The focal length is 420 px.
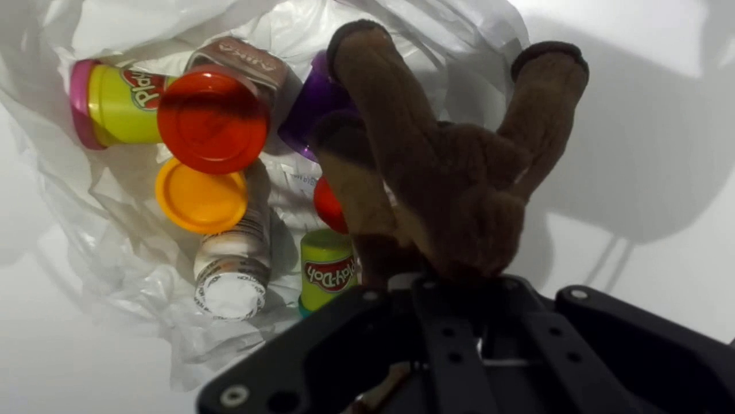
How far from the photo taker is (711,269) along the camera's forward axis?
1.293 ft

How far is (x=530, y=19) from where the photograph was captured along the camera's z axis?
27.4cm

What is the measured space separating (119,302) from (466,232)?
0.226m

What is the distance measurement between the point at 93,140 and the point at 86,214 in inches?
1.59

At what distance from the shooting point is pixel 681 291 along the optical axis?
40.3 cm

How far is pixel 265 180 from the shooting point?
0.965 ft

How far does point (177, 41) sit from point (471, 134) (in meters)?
0.192

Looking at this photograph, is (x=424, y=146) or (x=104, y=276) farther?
(x=104, y=276)

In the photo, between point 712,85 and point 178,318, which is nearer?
point 178,318

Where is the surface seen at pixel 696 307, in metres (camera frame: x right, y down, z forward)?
(0.322, 0.096, 0.415)

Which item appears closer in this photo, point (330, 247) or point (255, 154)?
point (255, 154)

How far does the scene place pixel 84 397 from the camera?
1.242 ft

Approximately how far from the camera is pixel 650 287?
15.60 inches

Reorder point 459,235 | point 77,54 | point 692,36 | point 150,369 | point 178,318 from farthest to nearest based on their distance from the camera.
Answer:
point 150,369 → point 692,36 → point 178,318 → point 77,54 → point 459,235

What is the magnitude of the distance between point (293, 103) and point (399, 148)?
5.90 inches

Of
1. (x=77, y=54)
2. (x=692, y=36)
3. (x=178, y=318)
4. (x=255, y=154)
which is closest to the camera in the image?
(x=255, y=154)

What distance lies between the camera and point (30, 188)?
28.5 cm

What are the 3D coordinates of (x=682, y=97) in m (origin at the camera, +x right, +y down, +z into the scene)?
(0.232, -0.083, 0.312)

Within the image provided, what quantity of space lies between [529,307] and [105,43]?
23.7cm

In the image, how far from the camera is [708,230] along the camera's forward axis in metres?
0.373

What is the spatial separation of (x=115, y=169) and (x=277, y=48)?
117 mm

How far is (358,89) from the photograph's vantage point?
141 millimetres

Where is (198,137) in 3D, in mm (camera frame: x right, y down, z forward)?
(-71, -30, 176)
